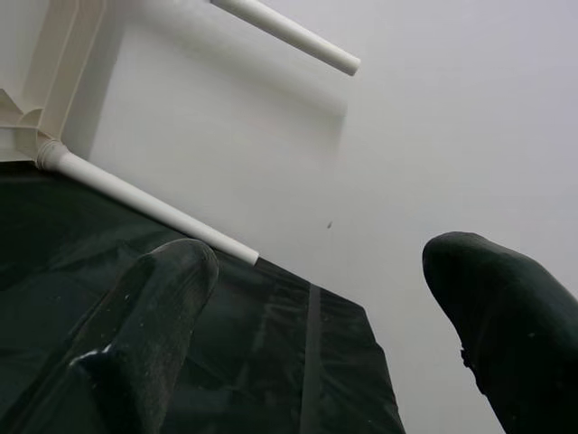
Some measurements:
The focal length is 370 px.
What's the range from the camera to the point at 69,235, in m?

0.418 m.

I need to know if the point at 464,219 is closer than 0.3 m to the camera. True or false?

False.

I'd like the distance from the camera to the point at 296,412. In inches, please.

13.0 in.

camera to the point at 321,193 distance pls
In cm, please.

65.2 cm.

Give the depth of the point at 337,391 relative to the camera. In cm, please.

39.3 cm.

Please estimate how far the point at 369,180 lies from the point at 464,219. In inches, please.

7.0 in.

